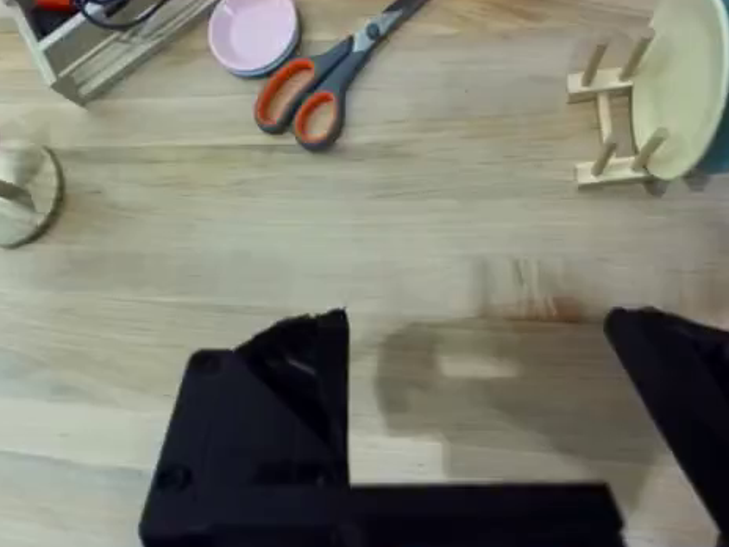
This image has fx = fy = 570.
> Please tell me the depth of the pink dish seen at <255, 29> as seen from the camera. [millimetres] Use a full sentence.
The camera is separated from the pink dish seen at <255, 29> by 490 millimetres.
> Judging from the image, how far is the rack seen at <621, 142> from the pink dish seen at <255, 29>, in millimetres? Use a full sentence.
distance from the rack seen at <621, 142> to the pink dish seen at <255, 29> is roughly 309 millimetres
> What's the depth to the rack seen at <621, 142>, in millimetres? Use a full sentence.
Measured from the camera, the rack seen at <621, 142> is 415 millimetres away.
